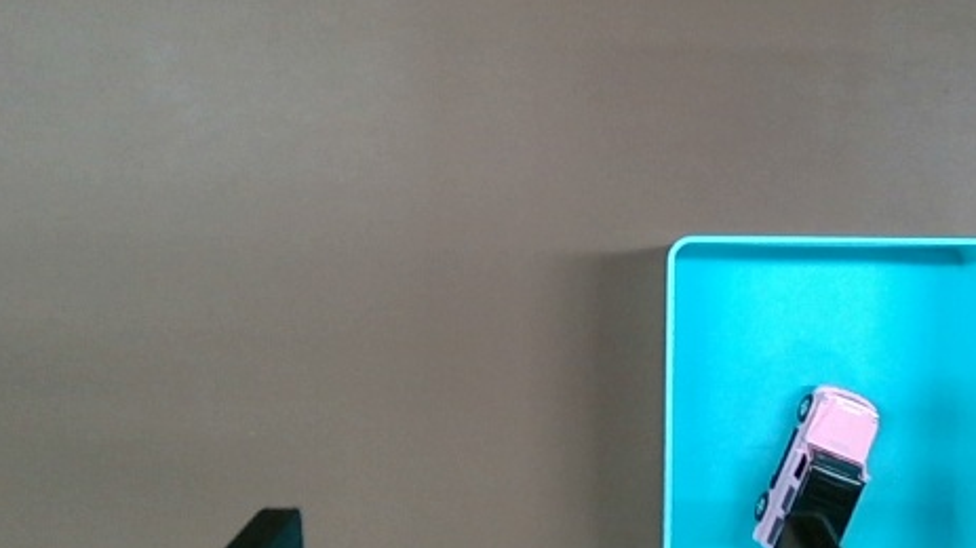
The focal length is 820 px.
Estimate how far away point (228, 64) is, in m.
0.587
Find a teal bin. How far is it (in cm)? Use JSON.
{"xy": [958, 401], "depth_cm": 60.6}
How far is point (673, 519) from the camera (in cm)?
61.1
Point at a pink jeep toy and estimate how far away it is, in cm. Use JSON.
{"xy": [821, 464], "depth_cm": 55.7}
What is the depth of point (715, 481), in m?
0.611
